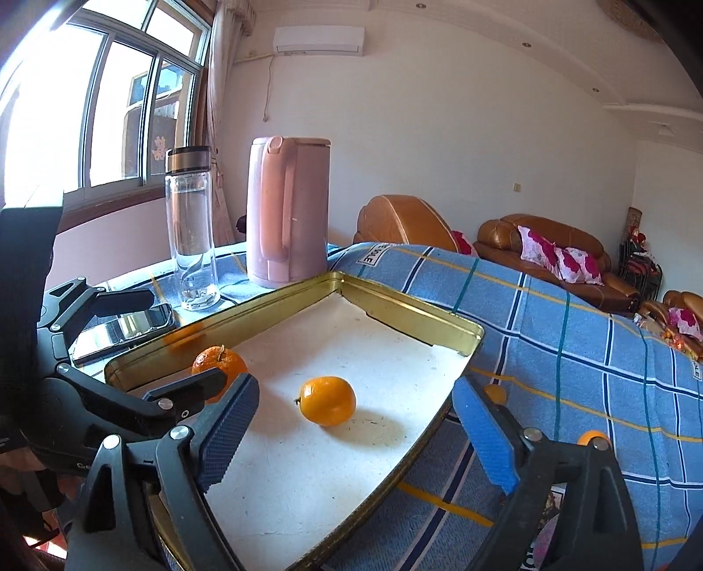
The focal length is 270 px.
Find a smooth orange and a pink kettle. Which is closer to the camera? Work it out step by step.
Smooth orange: at (325, 401), depth ≈ 16.7 cm
Pink kettle: at (289, 169), depth ≈ 29.4 cm
Comparison: 16.7 < 29.4
Closer to the camera: smooth orange
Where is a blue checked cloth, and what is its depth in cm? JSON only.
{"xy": [574, 369], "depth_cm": 24.0}
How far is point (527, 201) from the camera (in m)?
2.31
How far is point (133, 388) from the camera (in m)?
0.17
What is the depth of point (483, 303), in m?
0.34
